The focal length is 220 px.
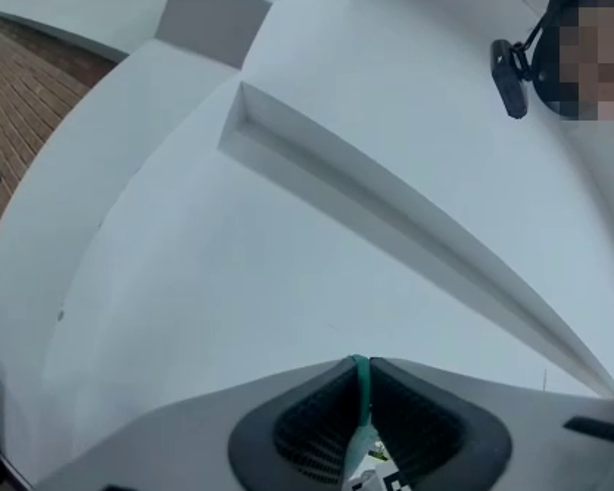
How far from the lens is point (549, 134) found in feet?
2.799

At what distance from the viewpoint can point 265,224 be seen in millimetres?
660

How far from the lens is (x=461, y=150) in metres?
0.635

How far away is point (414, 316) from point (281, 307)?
1.415 feet

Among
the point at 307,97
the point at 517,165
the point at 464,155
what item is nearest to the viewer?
the point at 307,97

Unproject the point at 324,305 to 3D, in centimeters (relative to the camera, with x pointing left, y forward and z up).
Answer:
(-4.8, 63.5, -17.4)

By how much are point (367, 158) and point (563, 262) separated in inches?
44.52

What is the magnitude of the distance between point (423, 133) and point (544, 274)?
796 mm

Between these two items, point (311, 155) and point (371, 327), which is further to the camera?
point (311, 155)

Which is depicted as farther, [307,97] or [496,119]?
[496,119]

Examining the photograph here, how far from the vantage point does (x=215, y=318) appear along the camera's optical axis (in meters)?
0.595

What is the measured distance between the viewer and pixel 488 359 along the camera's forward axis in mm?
660

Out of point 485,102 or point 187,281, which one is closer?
point 187,281

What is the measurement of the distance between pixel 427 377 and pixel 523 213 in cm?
101.6

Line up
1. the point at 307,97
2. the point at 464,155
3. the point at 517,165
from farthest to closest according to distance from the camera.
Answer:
the point at 517,165 > the point at 464,155 > the point at 307,97

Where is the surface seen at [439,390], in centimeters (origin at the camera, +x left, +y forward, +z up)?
(-4.7, 6.4, -5.6)

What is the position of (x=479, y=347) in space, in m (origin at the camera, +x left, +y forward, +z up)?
(-0.671, 0.666, -0.423)

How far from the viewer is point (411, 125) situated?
24.29 inches

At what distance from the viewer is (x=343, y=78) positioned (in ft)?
2.022

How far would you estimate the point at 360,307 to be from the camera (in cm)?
64.5

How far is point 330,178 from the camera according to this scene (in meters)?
0.711

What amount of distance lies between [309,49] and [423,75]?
0.462m

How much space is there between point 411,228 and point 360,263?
0.781 ft
